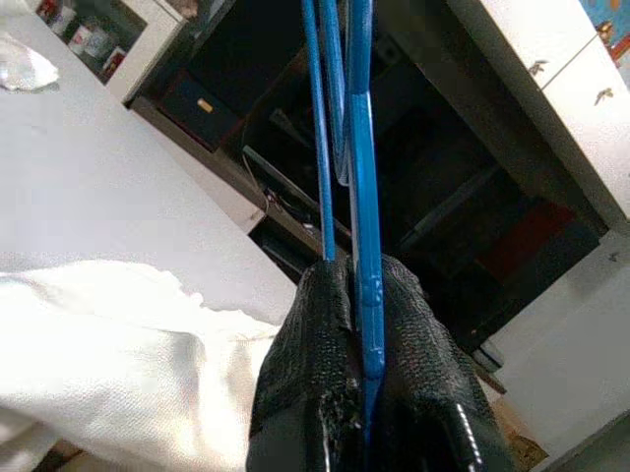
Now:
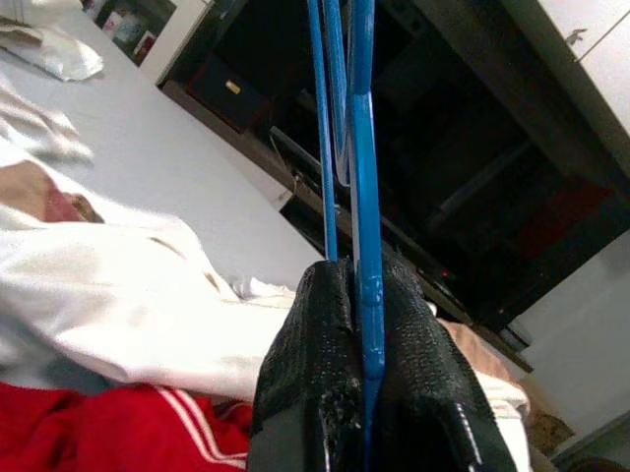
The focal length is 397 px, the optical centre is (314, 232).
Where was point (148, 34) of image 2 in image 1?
[117, 50]
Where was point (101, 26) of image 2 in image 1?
[68, 40]
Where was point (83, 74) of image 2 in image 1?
[33, 83]
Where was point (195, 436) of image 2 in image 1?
out of view
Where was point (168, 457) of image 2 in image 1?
out of view
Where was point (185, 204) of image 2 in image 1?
[139, 221]
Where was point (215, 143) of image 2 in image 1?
[185, 161]
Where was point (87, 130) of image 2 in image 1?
[31, 141]
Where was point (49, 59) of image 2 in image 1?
out of view
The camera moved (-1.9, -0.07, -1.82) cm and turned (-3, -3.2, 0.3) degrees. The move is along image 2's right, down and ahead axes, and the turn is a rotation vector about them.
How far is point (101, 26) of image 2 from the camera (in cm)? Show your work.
Match in image 1: (68, 40)
Lens distortion: small
Without the rotation = (68, 40) rotated by (3, 3.2, -0.3) degrees = (91, 22)
Disparity in x = 91 - 101 = -10 px
Pixels from centre = 91 - 314 = -223 px
Depth = (focal length × move right - pixels from centre × move ahead) / disparity = (397 × (-1.9) - (-223) × (-1.82)) / (-10) = (-754.3 - 405.86) / (-10) = -1160.16 / (-10) = 116.0 cm
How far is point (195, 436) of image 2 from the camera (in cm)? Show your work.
Match in image 1: out of view, so can't triangulate
Depth ≈ 16.3 cm
